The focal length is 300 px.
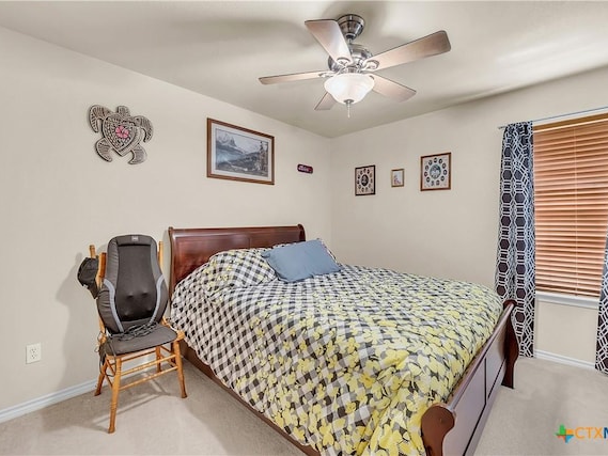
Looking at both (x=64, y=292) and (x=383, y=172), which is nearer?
(x=64, y=292)

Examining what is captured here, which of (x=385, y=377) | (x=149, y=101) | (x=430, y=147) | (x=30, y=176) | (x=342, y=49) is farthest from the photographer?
(x=430, y=147)

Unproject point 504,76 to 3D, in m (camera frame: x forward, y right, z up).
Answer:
(2.42, 1.64, 1.24)

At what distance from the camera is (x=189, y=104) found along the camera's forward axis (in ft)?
8.87

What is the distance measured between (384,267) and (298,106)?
2.12 m

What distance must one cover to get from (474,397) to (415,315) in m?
0.45

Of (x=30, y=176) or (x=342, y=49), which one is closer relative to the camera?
(x=342, y=49)

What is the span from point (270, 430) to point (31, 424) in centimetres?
147

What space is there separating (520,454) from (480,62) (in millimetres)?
2533

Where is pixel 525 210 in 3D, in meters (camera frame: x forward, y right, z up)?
(2.61, 1.94, 0.15)

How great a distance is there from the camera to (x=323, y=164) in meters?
4.12

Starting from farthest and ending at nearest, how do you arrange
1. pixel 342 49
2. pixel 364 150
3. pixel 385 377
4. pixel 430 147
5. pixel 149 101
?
pixel 364 150, pixel 430 147, pixel 149 101, pixel 342 49, pixel 385 377

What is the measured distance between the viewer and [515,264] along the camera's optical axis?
265 centimetres

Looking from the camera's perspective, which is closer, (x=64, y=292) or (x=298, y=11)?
(x=298, y=11)

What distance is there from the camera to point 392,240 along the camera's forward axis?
3.60 meters

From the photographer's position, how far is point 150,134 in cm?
245

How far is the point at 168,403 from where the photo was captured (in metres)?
2.03

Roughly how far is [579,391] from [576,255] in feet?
3.53

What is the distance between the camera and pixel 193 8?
167 cm

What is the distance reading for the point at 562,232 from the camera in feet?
8.50

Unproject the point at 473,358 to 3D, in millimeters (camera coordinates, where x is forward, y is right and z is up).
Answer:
(1443, 825, -633)

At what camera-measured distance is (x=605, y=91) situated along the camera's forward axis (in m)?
2.30

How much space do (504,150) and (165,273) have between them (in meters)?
3.24
